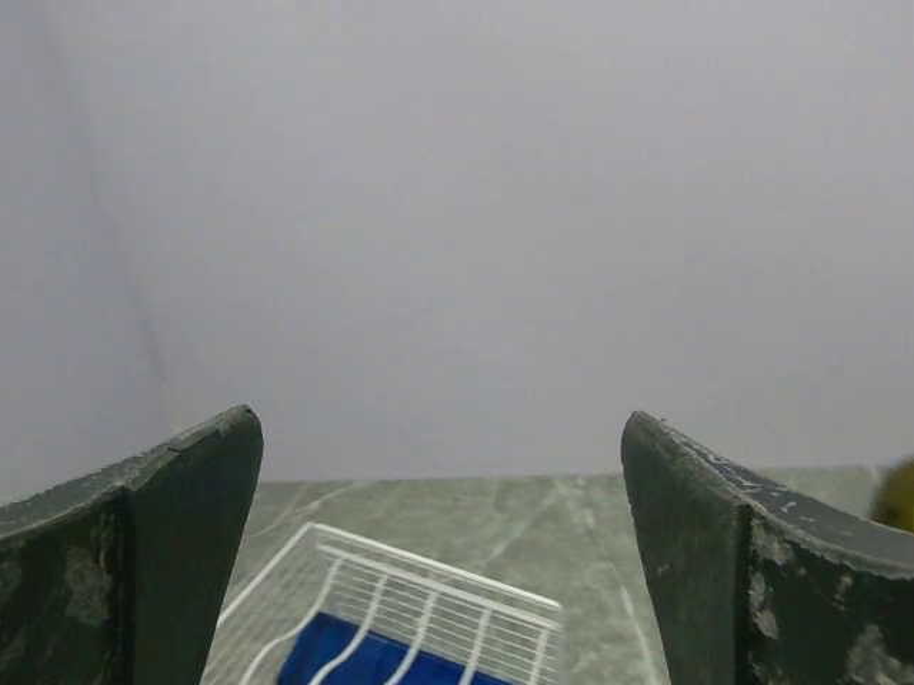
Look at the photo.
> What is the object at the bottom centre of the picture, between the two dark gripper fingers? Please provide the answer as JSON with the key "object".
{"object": "white wire dish rack"}
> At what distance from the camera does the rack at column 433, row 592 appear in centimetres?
42.6 centimeters
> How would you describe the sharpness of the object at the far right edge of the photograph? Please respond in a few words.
Blurry and out of focus
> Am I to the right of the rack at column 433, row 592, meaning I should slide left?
Yes
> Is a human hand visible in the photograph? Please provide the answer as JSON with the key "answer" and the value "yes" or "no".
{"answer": "no"}
